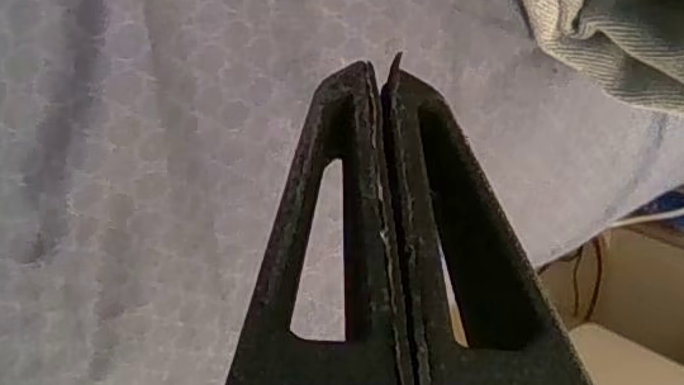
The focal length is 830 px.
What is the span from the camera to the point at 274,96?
0.20 meters

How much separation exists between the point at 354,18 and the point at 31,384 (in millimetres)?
116

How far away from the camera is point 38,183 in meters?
0.16

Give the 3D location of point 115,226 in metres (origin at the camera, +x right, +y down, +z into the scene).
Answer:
(-0.050, 0.007, 0.181)

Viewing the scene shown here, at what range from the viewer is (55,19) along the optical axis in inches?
6.03

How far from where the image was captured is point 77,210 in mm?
172

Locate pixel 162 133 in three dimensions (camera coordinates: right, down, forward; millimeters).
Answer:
(-40, -13, 181)

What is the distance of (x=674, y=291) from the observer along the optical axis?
142.3cm

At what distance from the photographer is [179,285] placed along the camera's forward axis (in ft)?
0.66

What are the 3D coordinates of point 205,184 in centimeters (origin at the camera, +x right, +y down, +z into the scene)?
(-3.3, -0.2, 19.5)

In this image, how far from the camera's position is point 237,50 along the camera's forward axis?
0.617 feet

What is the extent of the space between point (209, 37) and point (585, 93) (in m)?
0.16

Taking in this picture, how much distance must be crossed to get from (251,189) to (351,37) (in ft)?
0.15

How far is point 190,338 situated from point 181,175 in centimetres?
4.7

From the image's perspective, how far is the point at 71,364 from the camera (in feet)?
0.61

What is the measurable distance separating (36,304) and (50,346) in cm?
1.2

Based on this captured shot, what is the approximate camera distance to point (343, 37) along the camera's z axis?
21.1 centimetres
